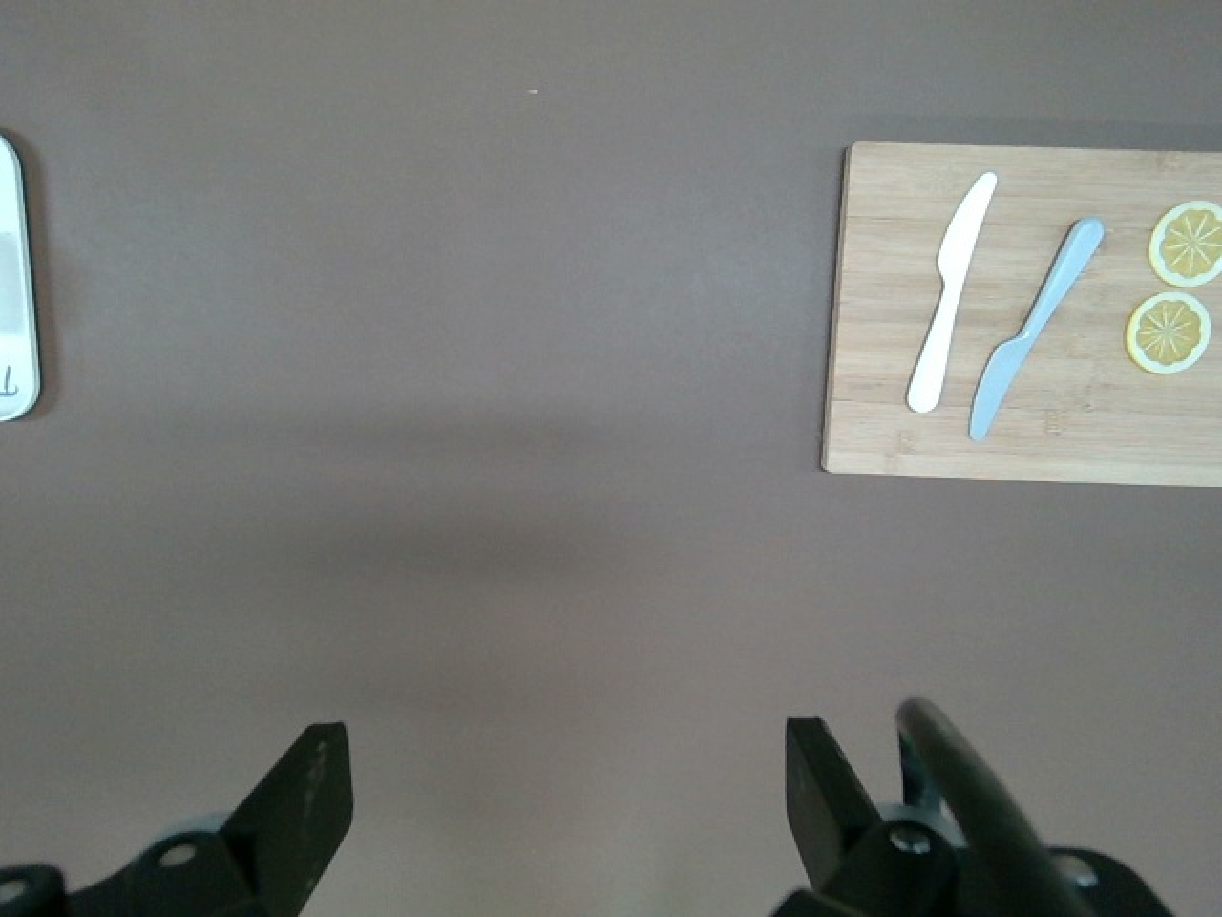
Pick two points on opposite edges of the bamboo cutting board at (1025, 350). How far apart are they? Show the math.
Real span ≈ 23.8 cm
Edge pixels: (1021, 478), (1033, 147)
Span in the image = √((1033 - 1021)² + (478 - 147)²) = 331 px
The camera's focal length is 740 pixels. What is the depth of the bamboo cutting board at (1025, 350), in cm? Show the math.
Depth = focal length × real span / span in the image = 740 × 23.8 / 331 = 53.2 cm
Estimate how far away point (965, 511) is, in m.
0.571
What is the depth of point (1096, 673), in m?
0.589
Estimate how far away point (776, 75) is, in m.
0.525
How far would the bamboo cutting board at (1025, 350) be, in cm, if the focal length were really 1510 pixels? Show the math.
Depth = focal length × real span / span in the image = 1510 × 23.8 / 331 = 108.6 cm
